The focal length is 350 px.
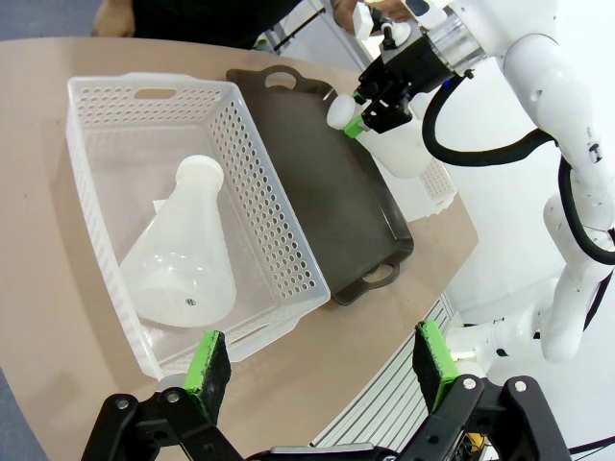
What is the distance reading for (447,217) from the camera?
91.0 cm

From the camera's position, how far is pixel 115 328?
28.0cm

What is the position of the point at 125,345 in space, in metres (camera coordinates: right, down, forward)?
(-0.168, 0.102, 0.281)

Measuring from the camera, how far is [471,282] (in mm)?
1687

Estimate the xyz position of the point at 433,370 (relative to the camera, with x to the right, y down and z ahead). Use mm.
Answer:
(43, 46, 108)

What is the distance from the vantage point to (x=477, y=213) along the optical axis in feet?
5.18

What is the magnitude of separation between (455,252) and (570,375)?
1.18 m

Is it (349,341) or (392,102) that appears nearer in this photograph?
(392,102)

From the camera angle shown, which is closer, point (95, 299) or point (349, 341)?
point (95, 299)

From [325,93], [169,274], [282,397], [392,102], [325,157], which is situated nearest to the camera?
[169,274]

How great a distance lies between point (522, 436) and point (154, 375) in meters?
0.26

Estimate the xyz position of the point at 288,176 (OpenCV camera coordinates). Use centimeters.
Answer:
(-2.7, -8.9, 51.6)

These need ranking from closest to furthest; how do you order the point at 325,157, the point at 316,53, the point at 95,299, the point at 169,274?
the point at 169,274, the point at 95,299, the point at 325,157, the point at 316,53

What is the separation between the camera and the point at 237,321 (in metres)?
0.37

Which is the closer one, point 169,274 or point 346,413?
point 169,274

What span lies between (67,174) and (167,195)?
11.7 centimetres

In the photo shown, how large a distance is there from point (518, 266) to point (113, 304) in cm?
173.3

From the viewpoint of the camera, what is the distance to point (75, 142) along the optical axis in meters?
0.25

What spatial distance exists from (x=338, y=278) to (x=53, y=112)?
437 millimetres

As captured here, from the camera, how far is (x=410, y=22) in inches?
14.20

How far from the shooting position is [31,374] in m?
0.21

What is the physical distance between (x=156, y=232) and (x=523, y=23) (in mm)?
422

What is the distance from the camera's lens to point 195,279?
0.841 ft
